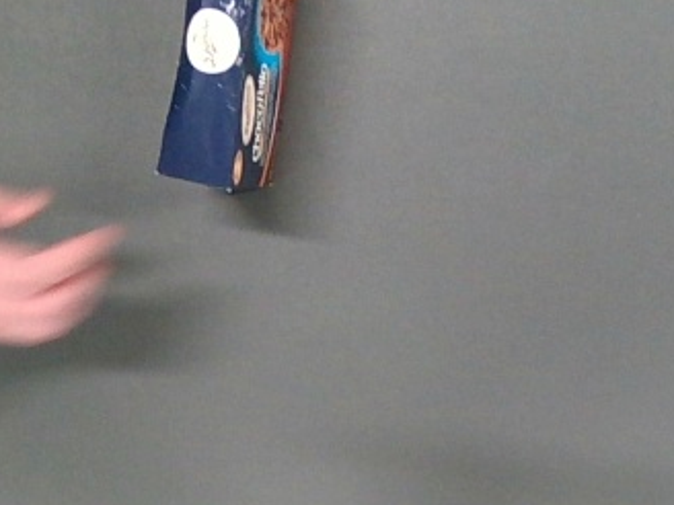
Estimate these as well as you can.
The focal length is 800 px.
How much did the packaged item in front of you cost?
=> I can't tell what it cost from this photo.
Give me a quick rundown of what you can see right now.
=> I see a plain grey surface with a printed box at the top, cut off by the edge of the view. A blurred hand is reaching in from the left, and the rest of the surface looks empty.
how far away is the point at (x=453, y=228) from the cookie box at pixel (x=231, y=46)
Say it as you would aloud.
=> twenty centimetres
Along the viewing direction, how far away is the point at (x=656, y=389)? Say it as you would aloud.
=> fifty-five centimetres
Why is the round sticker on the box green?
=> The round sticker isn't green; it's white with some handwriting on it.
What's the distance to the point at (x=288, y=144) from the camera position? Say it as you would aloud.
=> fifty-three centimetres
I want to know how far the cookie box at pixel (x=231, y=46) is from the camera. Say it as you would aloud.
=> forty-two centimetres
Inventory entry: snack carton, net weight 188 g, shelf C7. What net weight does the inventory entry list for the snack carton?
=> 188 g
